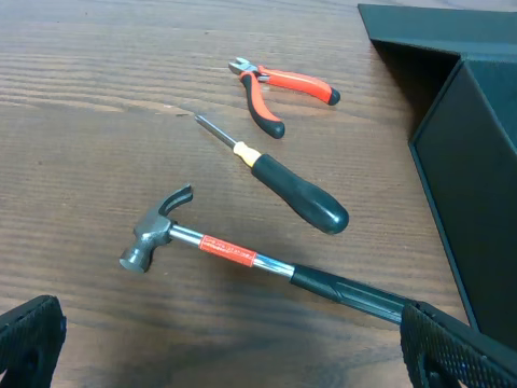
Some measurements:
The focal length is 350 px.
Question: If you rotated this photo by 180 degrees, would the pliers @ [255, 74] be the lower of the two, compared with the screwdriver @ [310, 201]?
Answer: yes

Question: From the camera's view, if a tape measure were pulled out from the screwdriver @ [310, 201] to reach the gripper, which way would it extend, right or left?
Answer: left

